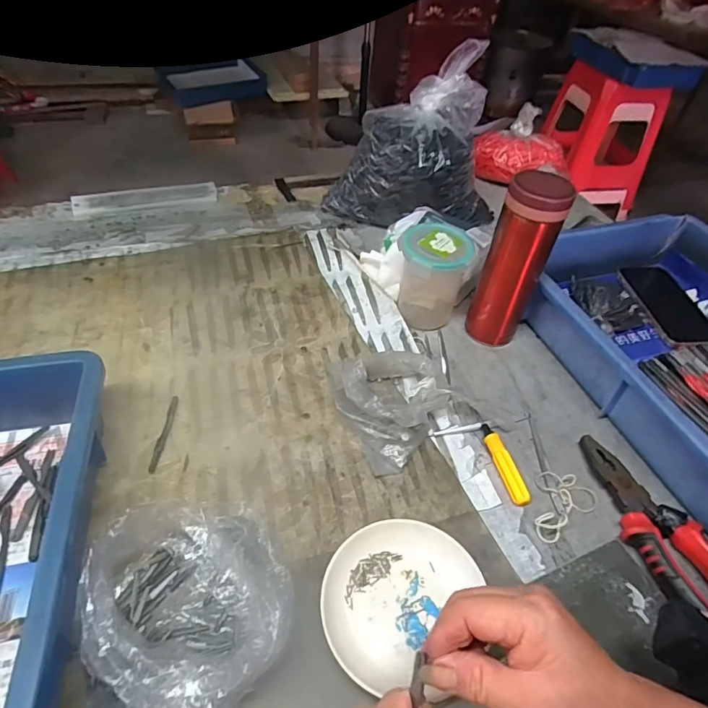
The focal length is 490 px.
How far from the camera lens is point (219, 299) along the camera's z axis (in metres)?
0.58

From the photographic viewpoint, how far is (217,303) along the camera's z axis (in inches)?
22.78

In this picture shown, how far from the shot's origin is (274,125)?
231.9 cm

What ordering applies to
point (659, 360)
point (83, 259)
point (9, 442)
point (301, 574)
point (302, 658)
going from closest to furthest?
point (302, 658) < point (301, 574) < point (9, 442) < point (659, 360) < point (83, 259)

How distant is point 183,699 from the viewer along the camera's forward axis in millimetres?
273

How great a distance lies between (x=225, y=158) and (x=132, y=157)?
16.89 inches

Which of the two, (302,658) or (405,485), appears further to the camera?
(405,485)

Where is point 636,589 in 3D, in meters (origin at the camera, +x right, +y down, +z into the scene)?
(0.208, 0.173, 0.359)

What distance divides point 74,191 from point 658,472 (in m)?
2.27

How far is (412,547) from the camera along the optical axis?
0.39 meters

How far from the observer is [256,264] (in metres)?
0.63

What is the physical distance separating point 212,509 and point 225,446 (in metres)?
0.06

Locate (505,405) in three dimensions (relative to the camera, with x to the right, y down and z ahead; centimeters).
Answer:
(15.9, 5.4, 51.0)

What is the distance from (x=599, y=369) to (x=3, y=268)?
0.69 meters

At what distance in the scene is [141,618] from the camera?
1.122 feet

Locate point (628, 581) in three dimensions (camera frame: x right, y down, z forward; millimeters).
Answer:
(205, 170, 363)

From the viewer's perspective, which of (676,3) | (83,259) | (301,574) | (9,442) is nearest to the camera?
(301,574)

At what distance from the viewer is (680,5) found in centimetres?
198.9

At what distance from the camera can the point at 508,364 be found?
1.818 ft

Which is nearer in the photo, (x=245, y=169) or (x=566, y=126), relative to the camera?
(x=566, y=126)

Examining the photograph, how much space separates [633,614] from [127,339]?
52.1cm

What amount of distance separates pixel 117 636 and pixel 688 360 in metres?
0.58

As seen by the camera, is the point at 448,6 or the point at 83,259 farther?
the point at 448,6
